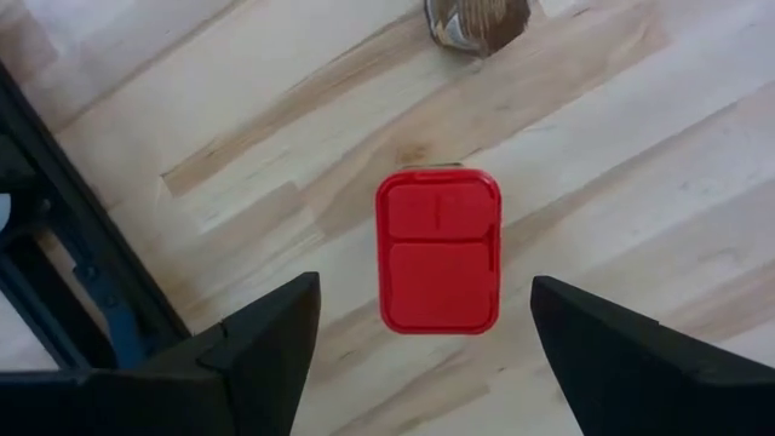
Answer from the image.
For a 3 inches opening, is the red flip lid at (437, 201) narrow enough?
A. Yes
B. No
A.
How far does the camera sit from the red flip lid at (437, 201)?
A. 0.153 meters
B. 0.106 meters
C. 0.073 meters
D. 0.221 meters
A.
